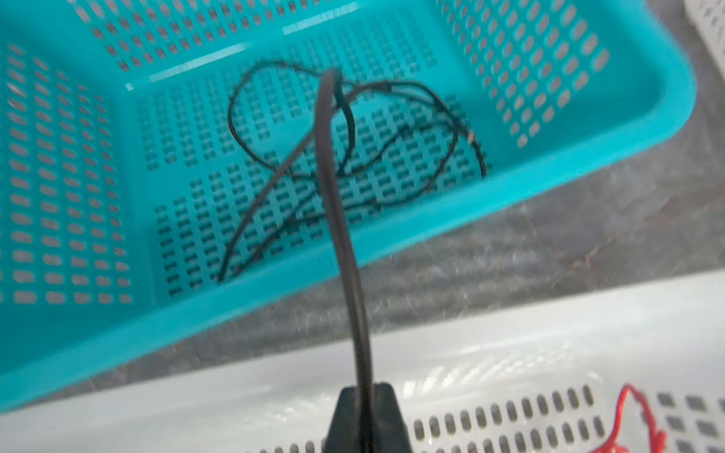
Prompt: How far away does point [583, 250] sit from the point where this was shot?
Response: 23.3 cm

Prompt: Camera distance of point [627, 297]?
Response: 12.3 cm

Prompt: What's farther from the viewpoint: point [55, 314] or point [250, 368]?
Response: point [55, 314]

Prompt: How far does the camera sit from point [248, 154]?
Response: 25.8 cm

Prompt: How far is point [165, 438] from where the picture was taken?
Response: 20.2 cm

Prompt: What's the distance to point [65, 224] from the camera position?
Response: 19.7 cm

